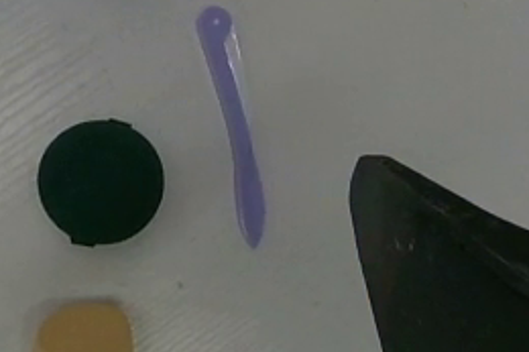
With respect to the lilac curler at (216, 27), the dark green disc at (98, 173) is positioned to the left in the frame.
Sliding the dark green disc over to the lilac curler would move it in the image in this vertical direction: up.
